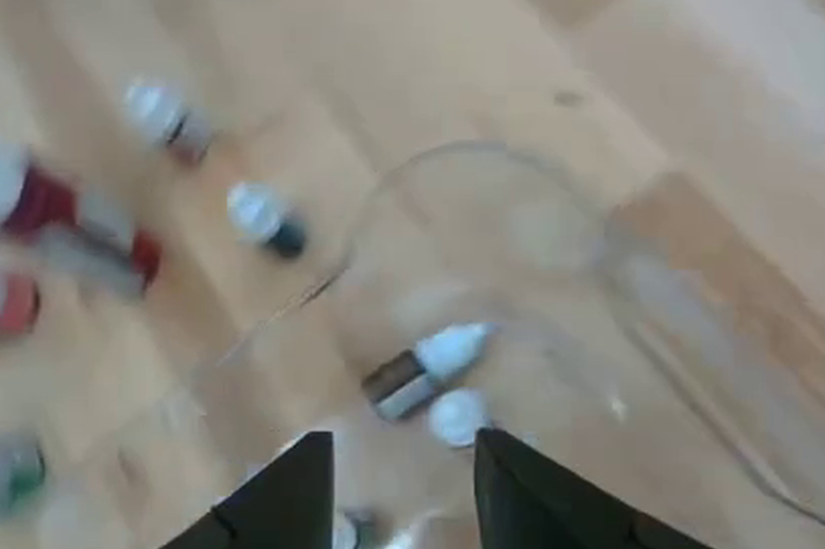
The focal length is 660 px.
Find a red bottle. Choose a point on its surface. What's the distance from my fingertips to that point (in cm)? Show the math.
Where the fingertips would meet: pixel (411, 464), depth ≈ 11.0 cm
Red bottle: pixel (1, 193), depth ≈ 22.7 cm
Forward = object depth - fingertip depth = 22.7 - 11.0 = 11.7 cm
Right of the fingertips ≈ -13.2 cm
Down from the fingertips ≈ -7.3 cm
Distance = √(forward² + right² + down²) = √(11.7² + (-13.2)² + (-7.3)²) = 19.1 cm
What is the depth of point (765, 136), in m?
0.242
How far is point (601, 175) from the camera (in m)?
0.257
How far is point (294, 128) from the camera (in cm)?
30.5
